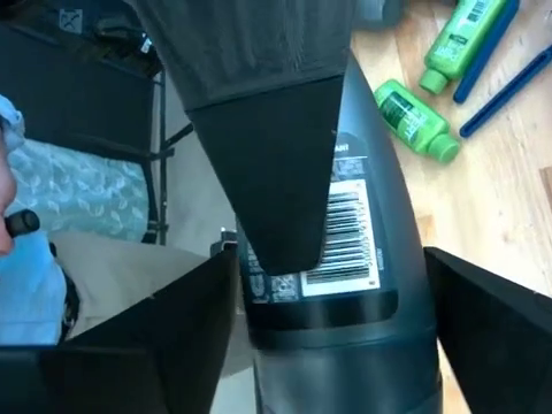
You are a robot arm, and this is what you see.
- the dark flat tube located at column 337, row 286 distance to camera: 8 cm.
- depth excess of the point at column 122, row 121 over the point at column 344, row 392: 237 cm.
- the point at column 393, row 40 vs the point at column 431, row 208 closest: The point at column 431, row 208.
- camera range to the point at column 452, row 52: 31 cm.
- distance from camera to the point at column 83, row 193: 208 cm.
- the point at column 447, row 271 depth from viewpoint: 9 cm.
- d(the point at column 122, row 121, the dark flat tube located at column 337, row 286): 263 cm.
